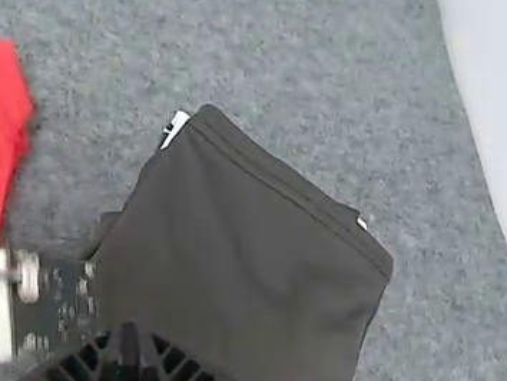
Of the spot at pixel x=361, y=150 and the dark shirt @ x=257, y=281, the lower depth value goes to the dark shirt @ x=257, y=281.
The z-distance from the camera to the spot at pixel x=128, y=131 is 0.404 m.
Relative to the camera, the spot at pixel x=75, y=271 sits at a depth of 0.218 m.
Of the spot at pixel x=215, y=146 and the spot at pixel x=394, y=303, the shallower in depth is the spot at pixel x=215, y=146.
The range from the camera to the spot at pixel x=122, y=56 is 0.429 m.
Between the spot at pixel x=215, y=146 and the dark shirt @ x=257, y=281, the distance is 0.081 m.
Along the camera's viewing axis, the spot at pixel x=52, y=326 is 0.202 m out.
